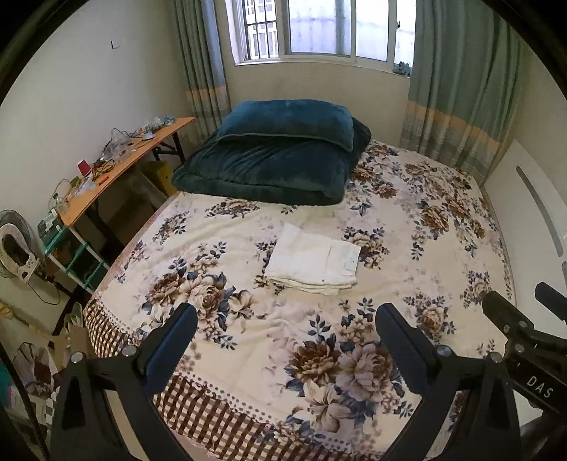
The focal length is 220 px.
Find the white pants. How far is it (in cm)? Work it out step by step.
Position in the image: (313, 262)
Edges: (272, 250), (356, 276)
Span in pixels = sqrt((356 - 272)^2 + (276 - 250)^2) = 88 px
Actual span ≈ 29.2 cm
Distance = focal length * actual span / span in pixels = 220 * 29.2 / 88 = 73.0 cm
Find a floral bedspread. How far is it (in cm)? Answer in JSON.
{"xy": [408, 227], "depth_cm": 79.9}
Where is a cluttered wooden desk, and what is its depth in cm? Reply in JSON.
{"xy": [117, 170], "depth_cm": 95.8}
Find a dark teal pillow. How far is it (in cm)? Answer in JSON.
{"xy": [286, 122], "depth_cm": 90.1}
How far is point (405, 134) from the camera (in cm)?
125.3
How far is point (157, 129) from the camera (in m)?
1.254
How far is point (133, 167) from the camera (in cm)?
122.4
